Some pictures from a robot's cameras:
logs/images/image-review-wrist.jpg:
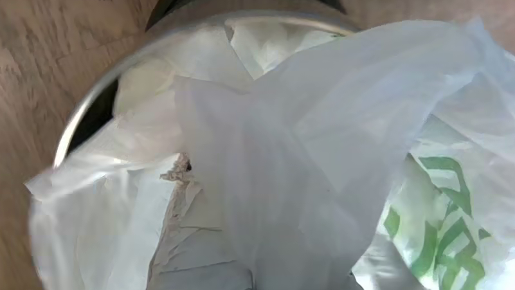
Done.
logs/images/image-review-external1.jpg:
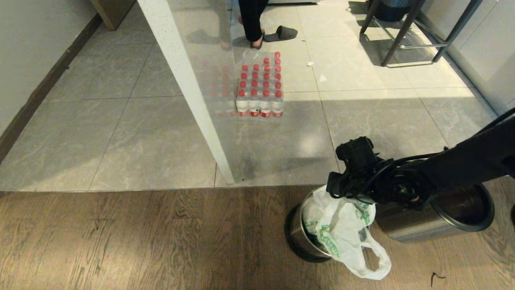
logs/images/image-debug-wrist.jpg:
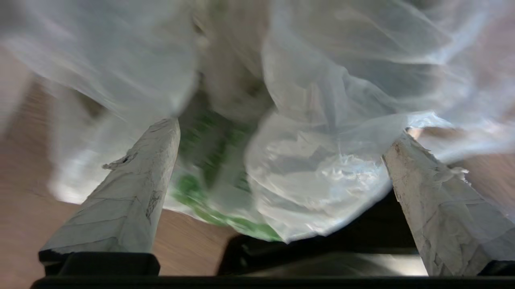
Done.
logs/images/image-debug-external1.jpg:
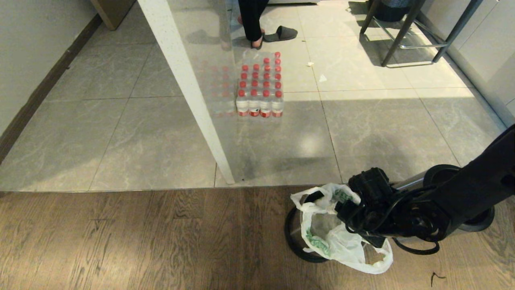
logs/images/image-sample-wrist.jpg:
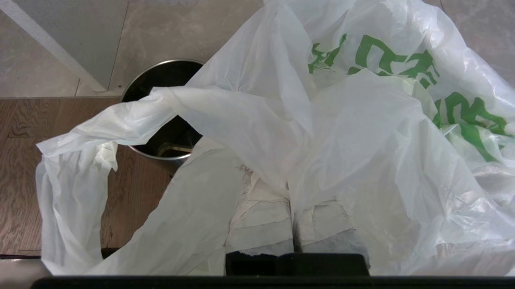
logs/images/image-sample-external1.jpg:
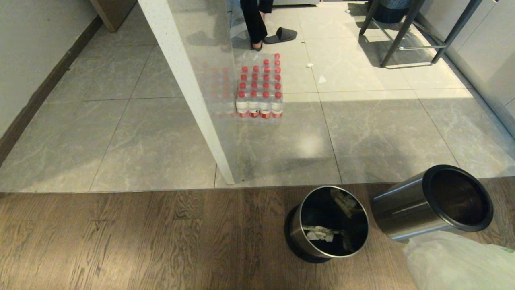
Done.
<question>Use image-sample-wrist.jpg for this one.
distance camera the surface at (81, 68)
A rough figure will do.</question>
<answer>Roughly 698 mm.</answer>
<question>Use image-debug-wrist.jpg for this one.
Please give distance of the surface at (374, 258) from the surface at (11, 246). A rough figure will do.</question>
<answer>Roughly 1388 mm.</answer>
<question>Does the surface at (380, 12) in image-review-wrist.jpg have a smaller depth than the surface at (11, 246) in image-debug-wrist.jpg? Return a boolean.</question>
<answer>True</answer>
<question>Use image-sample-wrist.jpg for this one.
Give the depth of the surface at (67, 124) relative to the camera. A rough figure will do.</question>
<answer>Roughly 774 mm.</answer>
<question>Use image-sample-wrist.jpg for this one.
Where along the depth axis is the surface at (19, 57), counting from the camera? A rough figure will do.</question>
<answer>Roughly 870 mm.</answer>
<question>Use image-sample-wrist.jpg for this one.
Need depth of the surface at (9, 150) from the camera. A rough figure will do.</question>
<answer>Roughly 745 mm.</answer>
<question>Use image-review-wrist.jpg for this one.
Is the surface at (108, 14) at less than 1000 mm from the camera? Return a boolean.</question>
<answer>True</answer>
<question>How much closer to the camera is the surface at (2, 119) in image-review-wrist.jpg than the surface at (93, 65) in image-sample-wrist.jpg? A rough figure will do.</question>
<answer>243 mm.</answer>
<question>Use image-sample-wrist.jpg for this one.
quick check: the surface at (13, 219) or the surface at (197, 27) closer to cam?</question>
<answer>The surface at (13, 219).</answer>
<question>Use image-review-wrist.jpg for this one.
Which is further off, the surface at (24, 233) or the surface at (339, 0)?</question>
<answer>The surface at (24, 233).</answer>
